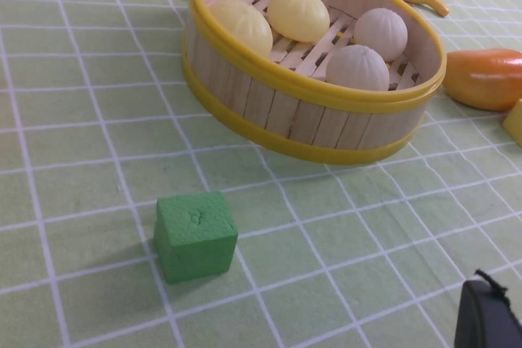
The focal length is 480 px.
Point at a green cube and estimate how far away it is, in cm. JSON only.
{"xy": [194, 227], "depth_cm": 24.8}
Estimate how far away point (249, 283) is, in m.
0.274
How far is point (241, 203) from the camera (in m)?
0.314
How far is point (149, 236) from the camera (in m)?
0.275
